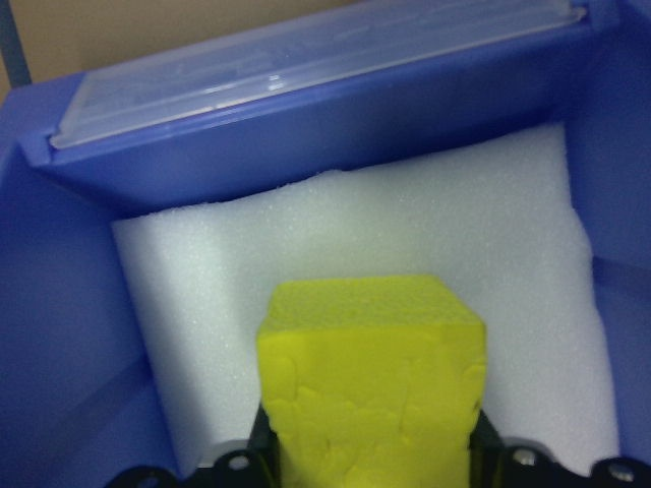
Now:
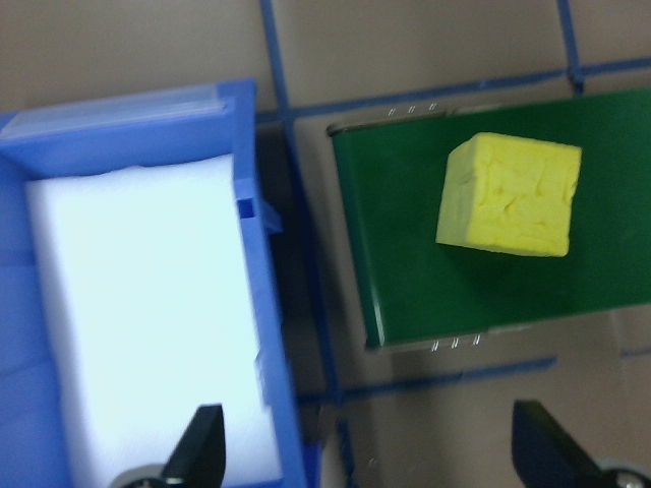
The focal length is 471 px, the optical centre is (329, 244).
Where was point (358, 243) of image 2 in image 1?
out of view
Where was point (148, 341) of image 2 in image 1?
out of view
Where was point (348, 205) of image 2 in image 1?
out of view
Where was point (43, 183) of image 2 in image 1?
[147, 222]
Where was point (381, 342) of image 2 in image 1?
out of view
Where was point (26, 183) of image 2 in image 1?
[117, 225]
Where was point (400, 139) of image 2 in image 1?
out of view
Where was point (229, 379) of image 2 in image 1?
out of view
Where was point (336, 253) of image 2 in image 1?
out of view
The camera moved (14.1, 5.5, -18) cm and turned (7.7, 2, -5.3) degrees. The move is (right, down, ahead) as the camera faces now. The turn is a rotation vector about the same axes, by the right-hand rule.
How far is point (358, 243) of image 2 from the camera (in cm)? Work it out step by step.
In image 1: out of view, so can't triangulate
Depth ~ 32.0 cm
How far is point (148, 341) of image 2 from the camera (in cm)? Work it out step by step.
In image 1: out of view, so can't triangulate
Depth ~ 35.6 cm
